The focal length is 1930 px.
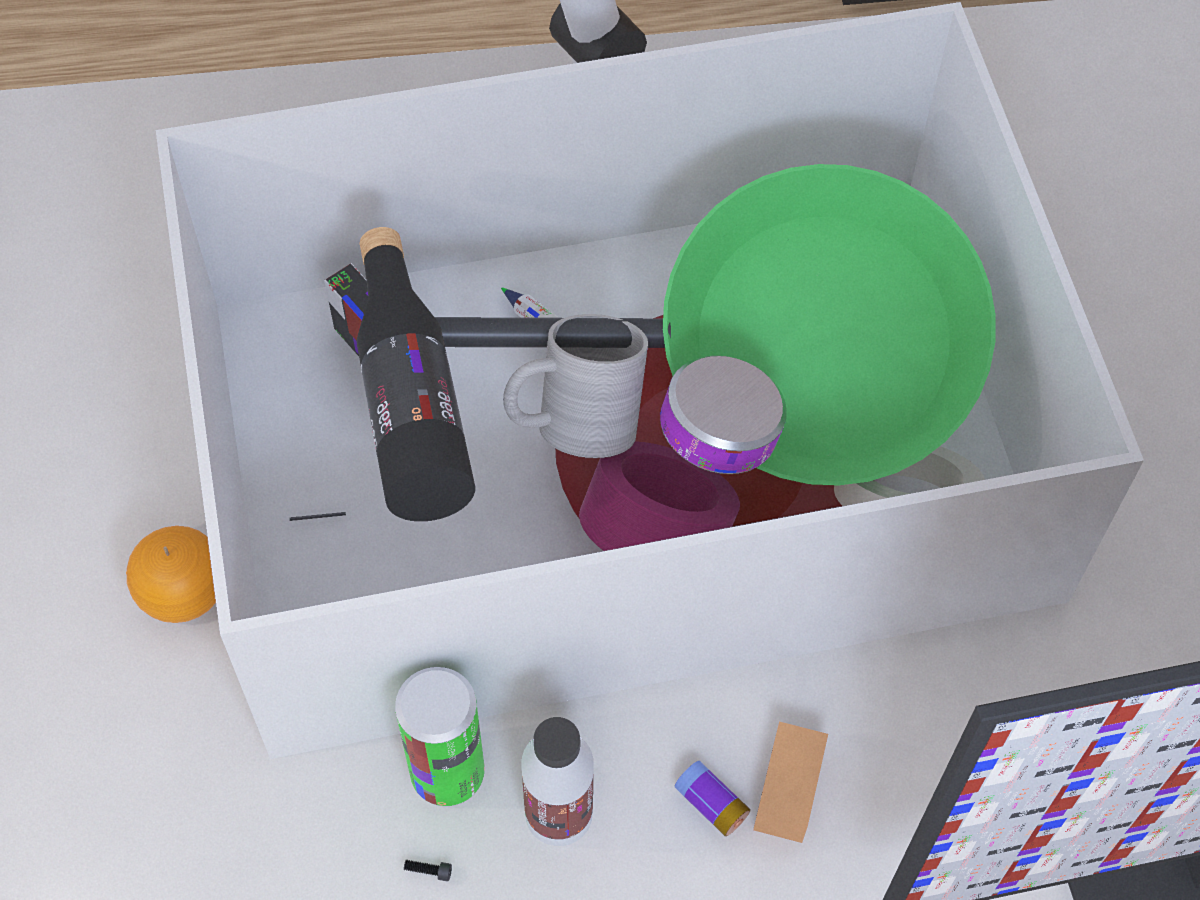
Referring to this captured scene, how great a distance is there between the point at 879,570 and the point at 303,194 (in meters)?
0.520

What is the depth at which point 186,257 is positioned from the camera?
4.431ft

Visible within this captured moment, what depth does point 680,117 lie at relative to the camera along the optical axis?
1478 millimetres

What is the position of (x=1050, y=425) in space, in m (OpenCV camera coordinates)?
(0.325, -0.018, 1.392)

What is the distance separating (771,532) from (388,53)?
4.795 ft

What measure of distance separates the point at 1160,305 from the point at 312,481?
2.296ft

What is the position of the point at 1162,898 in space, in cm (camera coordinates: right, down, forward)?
(38.6, 30.8, 132.4)

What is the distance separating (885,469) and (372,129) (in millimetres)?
448

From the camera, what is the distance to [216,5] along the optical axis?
8.376ft

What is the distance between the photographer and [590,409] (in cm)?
135.9

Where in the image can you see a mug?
[585,394]

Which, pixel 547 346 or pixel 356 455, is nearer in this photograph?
pixel 547 346

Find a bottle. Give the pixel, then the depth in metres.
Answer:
(558, 783), 1.250 metres

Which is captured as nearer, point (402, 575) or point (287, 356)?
point (402, 575)

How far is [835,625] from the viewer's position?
1.385 meters

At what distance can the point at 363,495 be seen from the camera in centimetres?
147.8

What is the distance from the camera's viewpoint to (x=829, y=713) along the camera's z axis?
139.8cm

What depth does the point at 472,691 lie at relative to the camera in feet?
4.146

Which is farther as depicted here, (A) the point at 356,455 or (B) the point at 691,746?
(A) the point at 356,455
